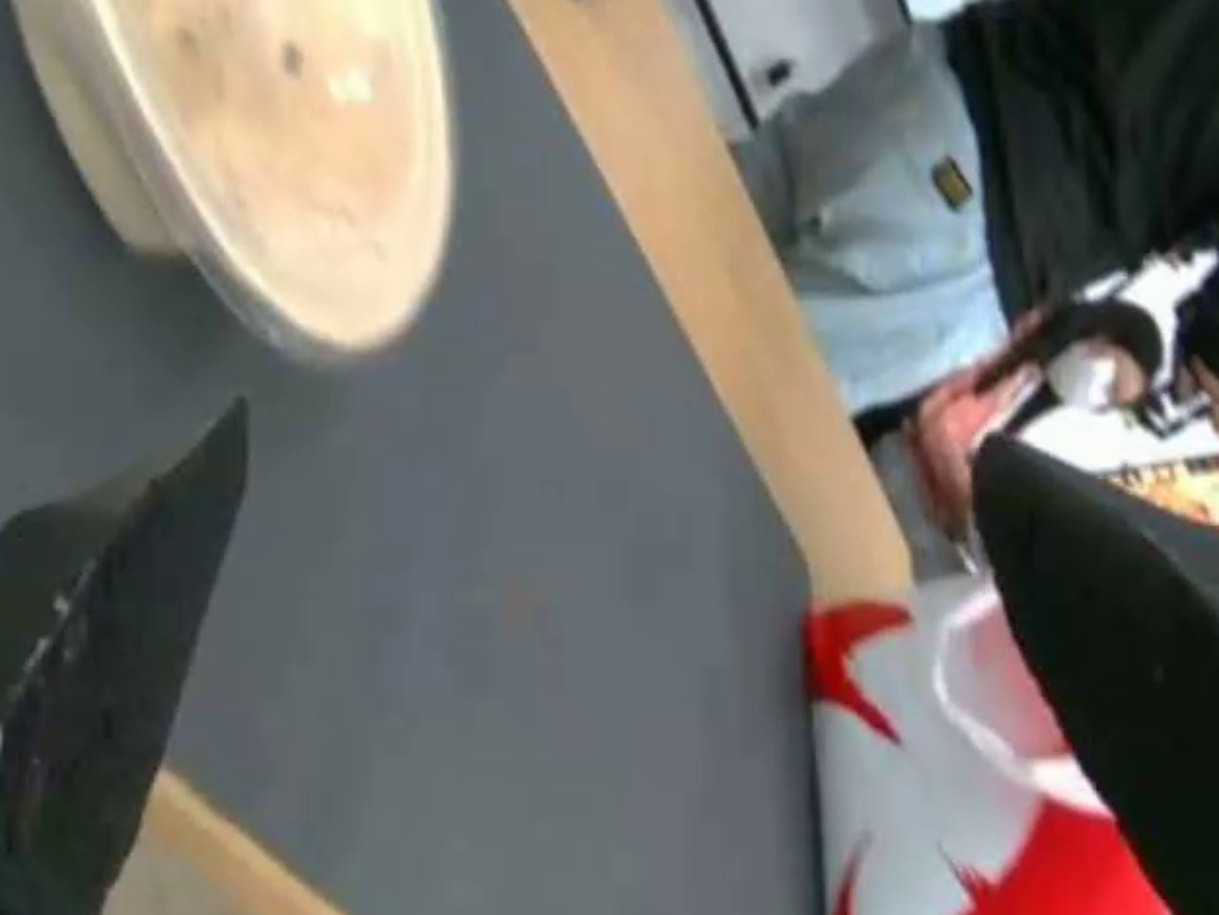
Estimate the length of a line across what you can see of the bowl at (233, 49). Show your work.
Real size: about 12.3 cm
Edges: (39, 82), (434, 16)
Size in pixels = sqrt((434 - 39)^2 + (82 - 16)^2) = 400 px
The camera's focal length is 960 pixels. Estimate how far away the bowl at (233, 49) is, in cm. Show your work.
Distance = focal length * real size / size in pixels = 960 * 12.3 / 400 = 29.5 cm
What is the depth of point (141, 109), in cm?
21.0
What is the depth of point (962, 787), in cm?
53.8
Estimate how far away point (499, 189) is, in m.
0.480
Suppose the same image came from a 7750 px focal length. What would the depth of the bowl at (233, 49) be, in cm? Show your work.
Distance = focal length * real size / size in pixels = 7750 * 12.3 / 400 = 238.3 cm
